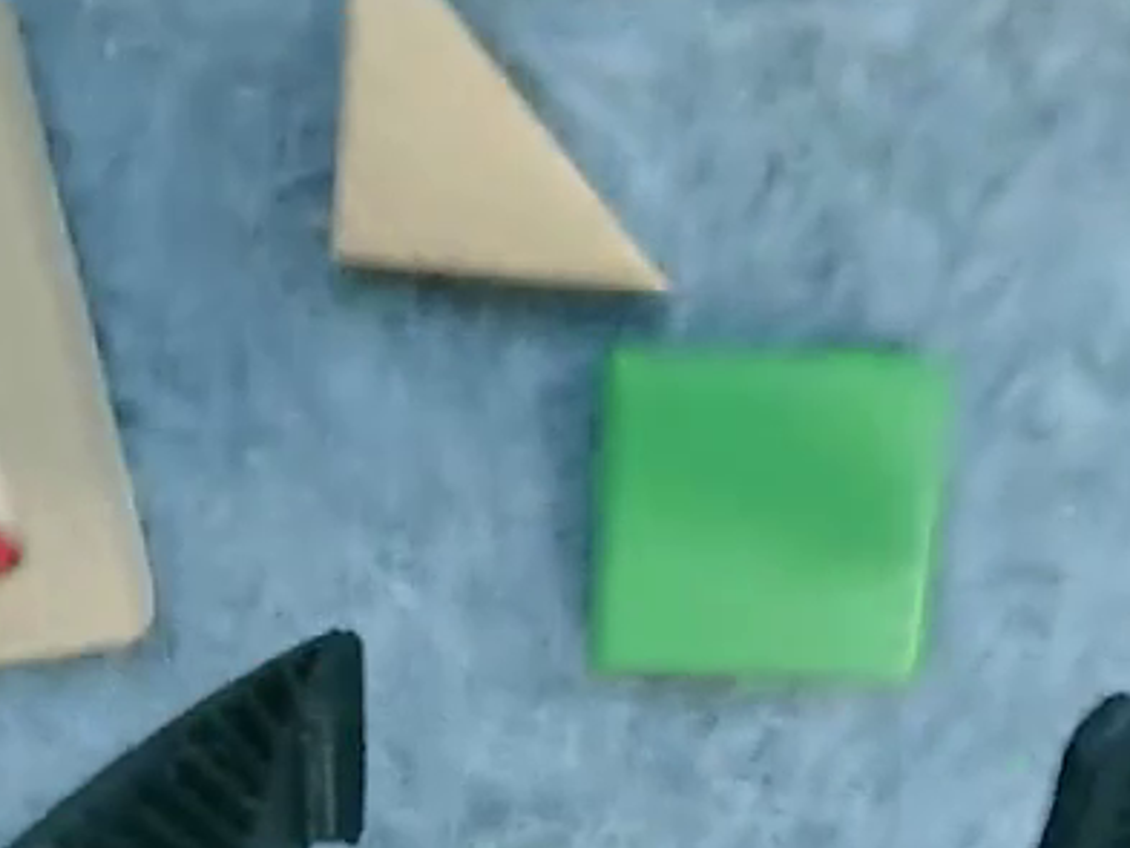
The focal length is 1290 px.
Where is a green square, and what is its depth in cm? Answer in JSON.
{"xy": [766, 510], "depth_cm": 13.4}
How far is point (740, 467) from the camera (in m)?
0.13
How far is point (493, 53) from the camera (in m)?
0.13
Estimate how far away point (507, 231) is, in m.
0.13
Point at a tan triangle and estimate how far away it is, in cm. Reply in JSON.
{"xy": [458, 171], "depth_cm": 12.7}
